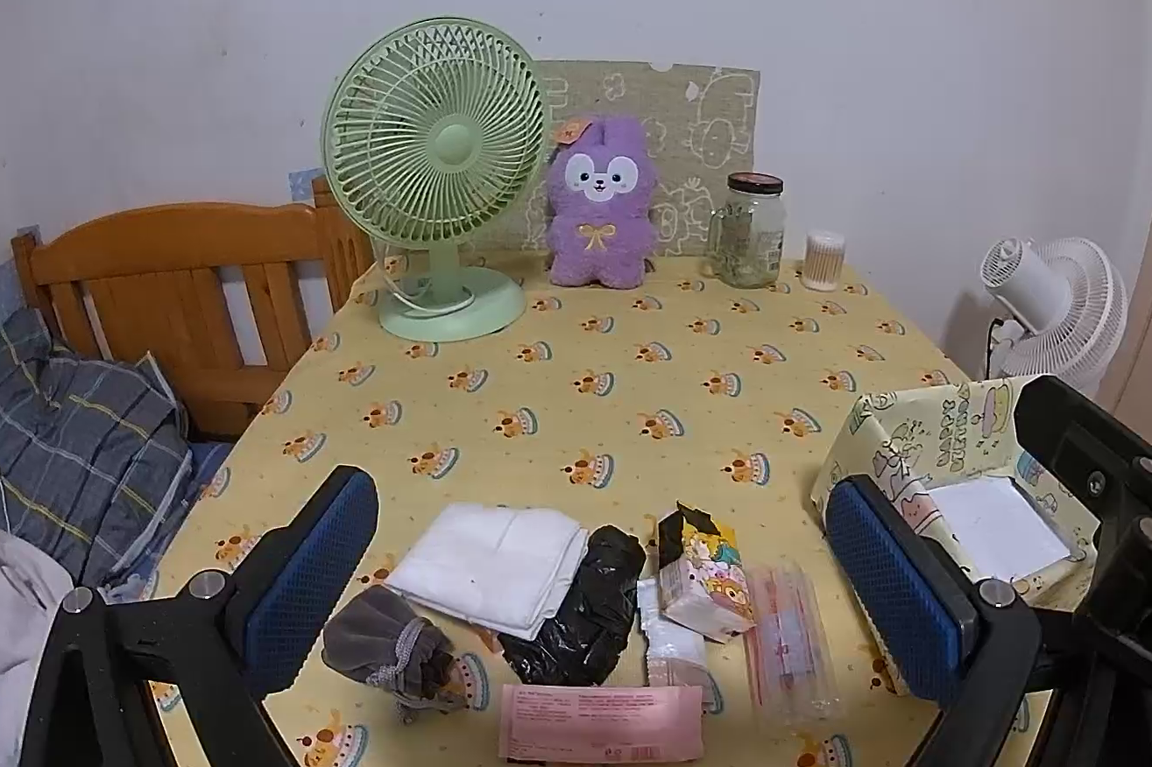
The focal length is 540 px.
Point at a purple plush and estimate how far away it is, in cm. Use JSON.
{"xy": [602, 179], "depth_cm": 64.5}
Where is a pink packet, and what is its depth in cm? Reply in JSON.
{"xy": [548, 725], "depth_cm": 19.2}
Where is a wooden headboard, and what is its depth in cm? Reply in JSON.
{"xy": [149, 267], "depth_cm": 69.8}
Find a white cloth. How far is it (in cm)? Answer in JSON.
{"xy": [495, 567], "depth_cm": 24.1}
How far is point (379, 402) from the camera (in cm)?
44.7
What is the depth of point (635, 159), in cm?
65.6
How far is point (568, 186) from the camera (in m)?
0.654
